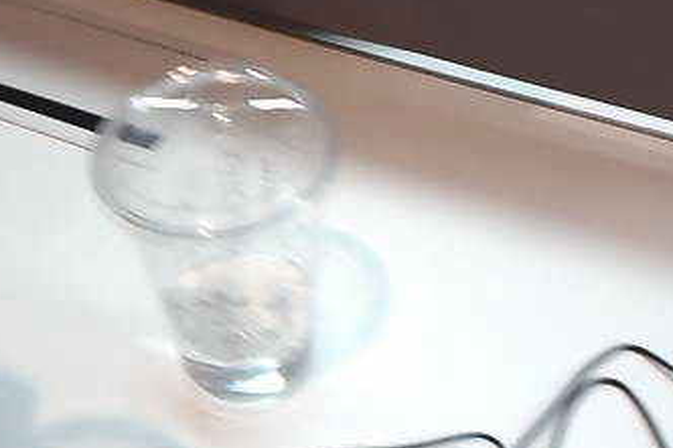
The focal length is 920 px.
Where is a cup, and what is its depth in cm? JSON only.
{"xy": [215, 161], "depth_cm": 35.9}
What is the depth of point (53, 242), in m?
0.525
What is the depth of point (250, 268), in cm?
36.2
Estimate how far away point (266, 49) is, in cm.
64.3
